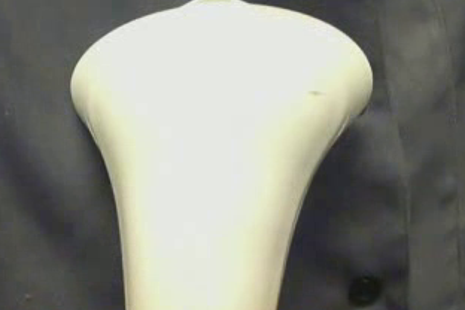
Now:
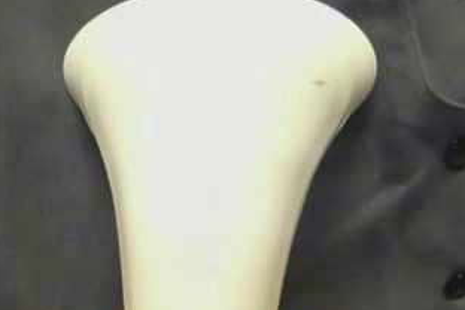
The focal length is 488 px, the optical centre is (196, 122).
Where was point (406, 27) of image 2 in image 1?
out of view
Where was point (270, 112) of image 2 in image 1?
moved
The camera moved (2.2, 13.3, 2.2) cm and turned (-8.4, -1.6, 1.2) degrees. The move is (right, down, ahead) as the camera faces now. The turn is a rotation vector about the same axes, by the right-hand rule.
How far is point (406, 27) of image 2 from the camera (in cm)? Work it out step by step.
Same point in image 1: out of view, so can't triangulate
Depth by eye: about 18.5 cm
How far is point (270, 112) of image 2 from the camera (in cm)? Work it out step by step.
Same point in image 1: it moved, so can't triangulate
Depth by eye: about 13.9 cm
